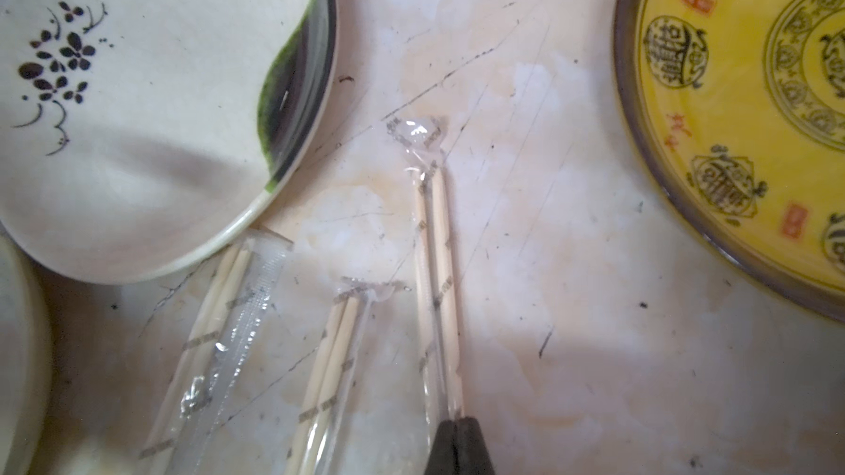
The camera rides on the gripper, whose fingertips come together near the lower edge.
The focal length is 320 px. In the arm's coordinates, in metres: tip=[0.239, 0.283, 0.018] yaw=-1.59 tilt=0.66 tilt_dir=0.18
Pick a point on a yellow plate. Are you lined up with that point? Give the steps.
Yellow plate: at (761, 80)
Spot straight below the gripper: (462, 436)
Offset right in the picture: about 0.099 m
Offset up in the picture: about 0.108 m
Picture right, in the arm's axes = (cos(yaw), sin(yaw)) = (cos(-1.59), sin(-1.59)) = (-0.019, -1.000)
Picture up, in the arm's axes = (-sin(yaw), cos(yaw)) = (1.000, -0.019)
Move = offset right * picture right + offset up * picture up = 0.099 * (-0.019, -1.000) + 0.108 * (1.000, -0.019) = (0.106, -0.101) m
Target = tip + move = (0.239, 0.283) + (0.106, -0.101) = (0.345, 0.182) m
Length of the move = sqrt(0.106^2 + (-0.101)^2) = 0.146 m
Lined up (within 0.02 m)? 0.146 >= 0.02, so no
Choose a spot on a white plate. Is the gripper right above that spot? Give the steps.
White plate: at (165, 96)
Spot straight below the gripper: (462, 436)
Offset right in the picture: about -0.125 m
Offset up in the picture: about 0.122 m
Picture right, in the arm's axes = (cos(yaw), sin(yaw)) = (cos(-1.59), sin(-1.59)) = (-0.019, -1.000)
Picture up, in the arm's axes = (-sin(yaw), cos(yaw)) = (1.000, -0.019)
Move = offset right * picture right + offset up * picture up = -0.125 * (-0.019, -1.000) + 0.122 * (1.000, -0.019) = (0.124, 0.123) m
Target = tip + move = (0.239, 0.283) + (0.124, 0.123) = (0.363, 0.406) m
Length of the move = sqrt(0.124^2 + 0.123^2) = 0.175 m
Lined up (within 0.02 m)? 0.175 >= 0.02, so no
